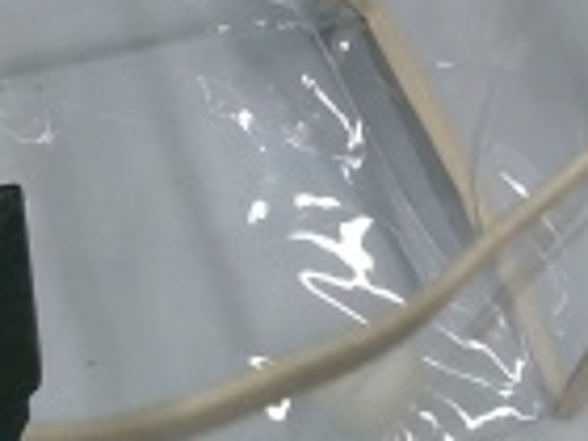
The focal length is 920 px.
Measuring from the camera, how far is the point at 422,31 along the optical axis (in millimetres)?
432

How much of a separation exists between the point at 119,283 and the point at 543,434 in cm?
17.4

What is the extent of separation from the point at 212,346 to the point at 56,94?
0.423ft

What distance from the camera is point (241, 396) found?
12.7 centimetres

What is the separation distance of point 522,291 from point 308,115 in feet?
0.394

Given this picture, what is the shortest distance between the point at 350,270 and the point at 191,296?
0.214 feet

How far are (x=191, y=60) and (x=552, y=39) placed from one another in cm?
17.8

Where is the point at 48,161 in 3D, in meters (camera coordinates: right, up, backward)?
(-0.099, 0.024, -0.377)

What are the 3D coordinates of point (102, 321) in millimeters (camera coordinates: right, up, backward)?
(-71, -37, -350)

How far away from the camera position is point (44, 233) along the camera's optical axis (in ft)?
1.189

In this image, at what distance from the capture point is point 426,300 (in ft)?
0.457

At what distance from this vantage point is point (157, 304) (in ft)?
1.168

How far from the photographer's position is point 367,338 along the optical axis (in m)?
0.135

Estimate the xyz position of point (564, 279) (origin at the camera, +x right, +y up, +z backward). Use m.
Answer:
(0.116, -0.025, -0.386)

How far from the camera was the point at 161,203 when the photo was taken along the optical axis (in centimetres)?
37.5

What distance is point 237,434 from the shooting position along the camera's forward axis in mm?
337

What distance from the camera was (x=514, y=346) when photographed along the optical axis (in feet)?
1.209

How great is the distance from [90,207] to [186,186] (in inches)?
1.55
